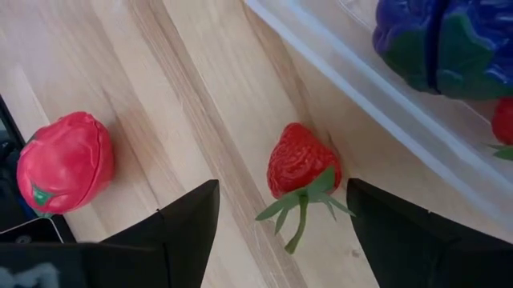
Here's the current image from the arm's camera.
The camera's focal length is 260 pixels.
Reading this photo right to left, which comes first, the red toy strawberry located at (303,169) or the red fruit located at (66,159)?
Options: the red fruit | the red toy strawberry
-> the red toy strawberry
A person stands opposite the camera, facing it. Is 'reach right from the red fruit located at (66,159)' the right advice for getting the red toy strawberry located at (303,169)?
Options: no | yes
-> no
